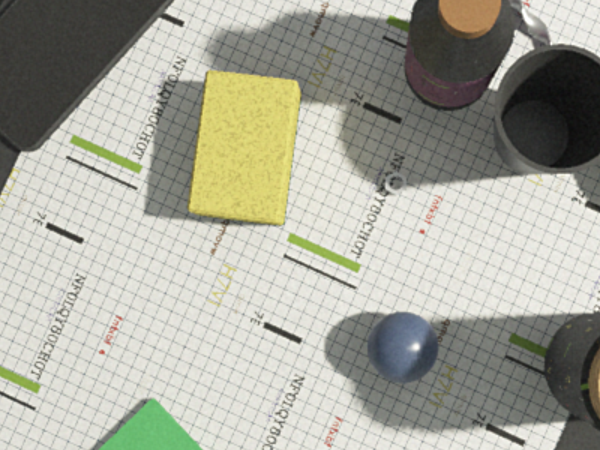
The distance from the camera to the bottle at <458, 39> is 52 centimetres.
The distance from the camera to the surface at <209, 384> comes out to 64 centimetres.
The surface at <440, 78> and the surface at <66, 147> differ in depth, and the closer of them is the surface at <440, 78>.
